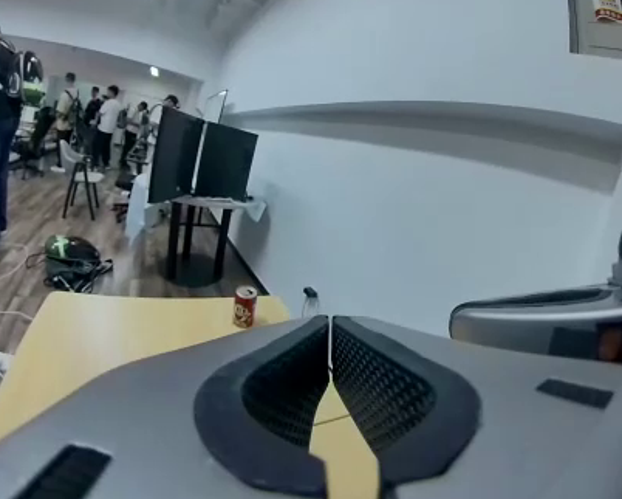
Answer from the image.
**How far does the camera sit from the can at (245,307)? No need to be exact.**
~21 inches

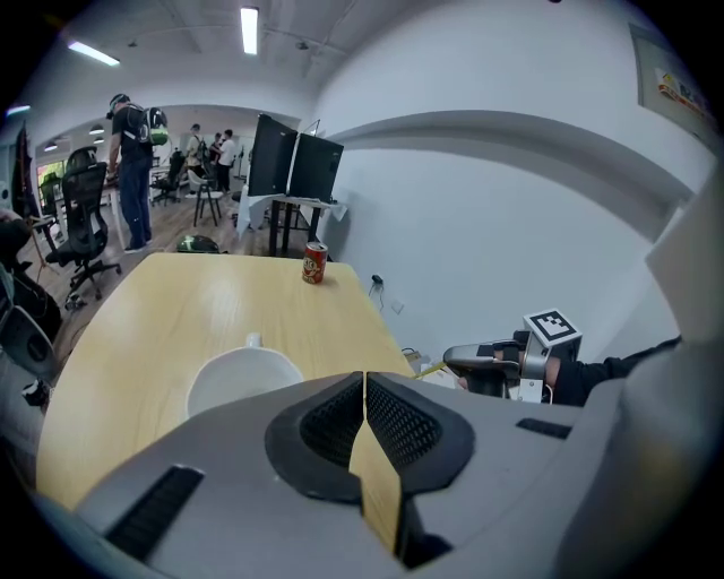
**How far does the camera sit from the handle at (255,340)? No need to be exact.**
~6 inches

